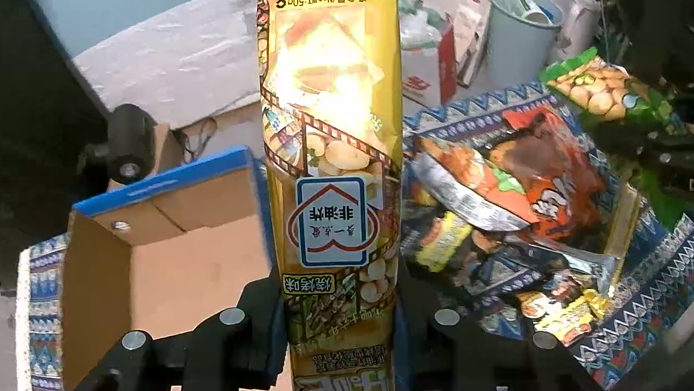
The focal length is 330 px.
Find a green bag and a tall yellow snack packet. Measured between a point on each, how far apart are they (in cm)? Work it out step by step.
Green bag: at (603, 90), depth ≈ 14.9 cm
Tall yellow snack packet: at (333, 150), depth ≈ 8.3 cm
Offset in the image plane ≈ 16.9 cm
Depth offset = 14.9 - 8.3 = 6.6 cm
Total distance = sqrt(offset in the image plane^2 + depth offset^2) = sqrt(16.9^2 + 6.6^2) = 18.1 cm
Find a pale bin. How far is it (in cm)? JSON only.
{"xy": [522, 41], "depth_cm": 79.3}
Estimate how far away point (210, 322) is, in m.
0.074
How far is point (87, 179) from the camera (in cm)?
69.7
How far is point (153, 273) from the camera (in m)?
0.351
